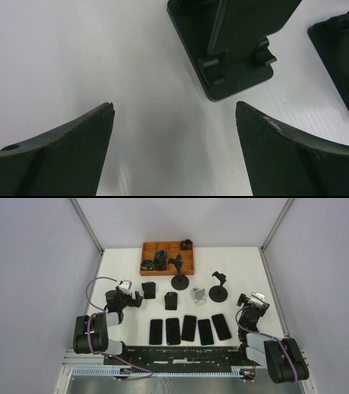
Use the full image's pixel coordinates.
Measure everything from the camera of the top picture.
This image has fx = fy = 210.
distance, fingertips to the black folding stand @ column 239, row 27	7.0 cm
